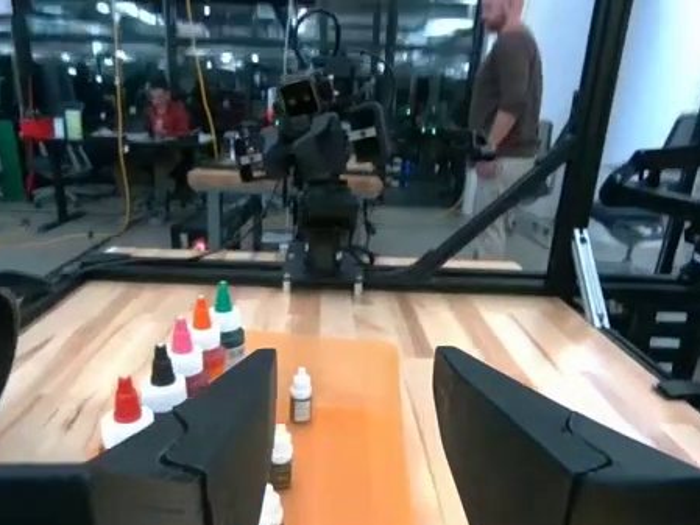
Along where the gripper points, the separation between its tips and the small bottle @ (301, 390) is twenty-eight centimetres.
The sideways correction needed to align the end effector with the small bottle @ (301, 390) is two centimetres left.
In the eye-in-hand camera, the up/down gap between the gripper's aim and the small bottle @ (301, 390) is eighteen centimetres down.
